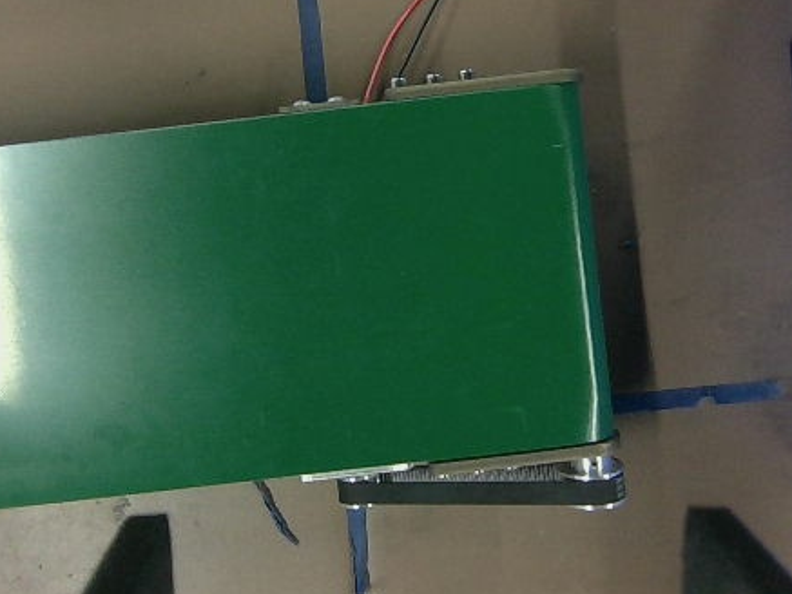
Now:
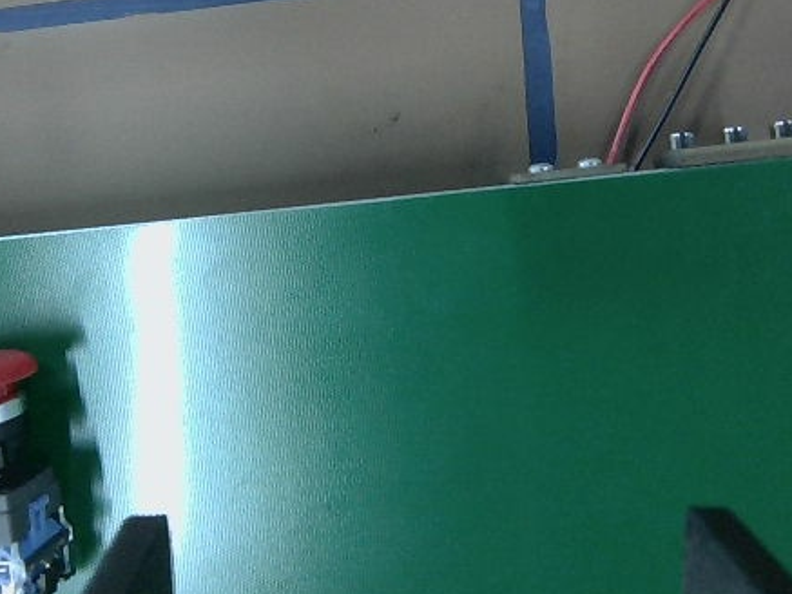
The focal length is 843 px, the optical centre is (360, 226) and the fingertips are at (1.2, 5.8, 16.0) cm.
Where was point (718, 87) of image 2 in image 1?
[441, 52]
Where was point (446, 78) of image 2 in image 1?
[241, 42]
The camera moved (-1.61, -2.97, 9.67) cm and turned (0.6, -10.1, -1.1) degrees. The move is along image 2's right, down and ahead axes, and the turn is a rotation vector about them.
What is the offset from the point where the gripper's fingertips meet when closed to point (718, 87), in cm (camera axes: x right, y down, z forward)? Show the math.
In image 1: (441, 52)
Lens distortion: small
With the camera's turn undone = (441, 52) rotated by (-0.6, 10.1, 1.1) degrees = (598, 59)
Parallax in x = 598 - 718 = -120 px
Pixels from centre = 598 - 360 = 238 px
Depth = (focal length * move right - pixels from centre * move ahead) / parallax = (843 * (-1.61) - 238 * 9.67) / (-120) = (-1357.23 - 2301.46) / (-120) = -3658.69 / (-120) = 30.5 cm
Right of the camera = (x - centre x) * depth / focal length = (718 - 360) * 30.5 / 843 = 13.0 cm
Down from the camera = (y - centre y) * depth / focal length = (87 - 226) * 30.5 / 843 = -5.0 cm
Offset = (right, down, depth) - fingertips = (13.0, -5.0, 30.5) - (1.2, 5.8, 16.0) = (11.8, -10.8, 14.5) cm
Between the fingers? no
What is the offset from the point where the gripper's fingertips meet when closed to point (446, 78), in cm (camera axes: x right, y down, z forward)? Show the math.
In image 1: (241, 42)
Lens distortion: small
With the camera's turn undone = (241, 42) rotated by (-0.6, 10.1, 1.1) degrees = (394, 52)
Parallax in x = 394 - 446 = -52 px
Pixels from centre = 394 - 360 = 34 px
Depth = (focal length * move right - pixels from centre * move ahead) / parallax = (843 * (-1.61) - 34 * 9.67) / (-52) = (-1357.23 - 328.78) / (-52) = -1686.01 / (-52) = 32.4 cm
Right of the camera = (x - centre x) * depth / focal length = (446 - 360) * 32.4 / 843 = 3.3 cm
Down from the camera = (y - centre y) * depth / focal length = (78 - 226) * 32.4 / 843 = -5.7 cm
Offset = (right, down, depth) - fingertips = (3.3, -5.7, 32.4) - (1.2, 5.8, 16.0) = (2.1, -11.5, 16.4) cm
Between the fingers? no
